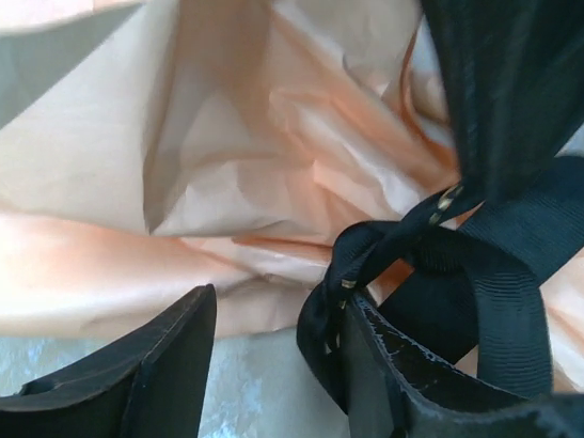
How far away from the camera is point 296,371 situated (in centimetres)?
18.3

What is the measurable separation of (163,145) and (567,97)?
94 mm

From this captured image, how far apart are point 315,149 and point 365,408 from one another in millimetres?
77

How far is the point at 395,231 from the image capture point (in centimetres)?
12.2

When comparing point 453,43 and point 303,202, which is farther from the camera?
point 303,202

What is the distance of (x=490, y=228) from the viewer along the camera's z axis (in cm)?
12.2

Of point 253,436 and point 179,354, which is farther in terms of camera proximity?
point 253,436

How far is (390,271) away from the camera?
0.135 m

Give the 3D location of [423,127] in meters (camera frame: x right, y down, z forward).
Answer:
(0.039, -0.027, 0.137)

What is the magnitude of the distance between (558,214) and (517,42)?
0.066 metres

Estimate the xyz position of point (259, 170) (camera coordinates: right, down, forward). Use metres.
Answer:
(-0.009, -0.014, 0.135)

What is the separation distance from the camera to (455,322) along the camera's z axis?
0.125m

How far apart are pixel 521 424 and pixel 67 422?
0.157 ft

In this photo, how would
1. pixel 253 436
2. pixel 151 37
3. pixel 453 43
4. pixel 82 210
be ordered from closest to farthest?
pixel 453 43 < pixel 151 37 < pixel 82 210 < pixel 253 436

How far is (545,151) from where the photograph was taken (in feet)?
0.340

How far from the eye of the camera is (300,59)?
0.131 metres

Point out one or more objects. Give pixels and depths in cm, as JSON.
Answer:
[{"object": "ribbon", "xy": [480, 275], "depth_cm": 11.8}]

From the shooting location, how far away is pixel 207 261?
0.153m
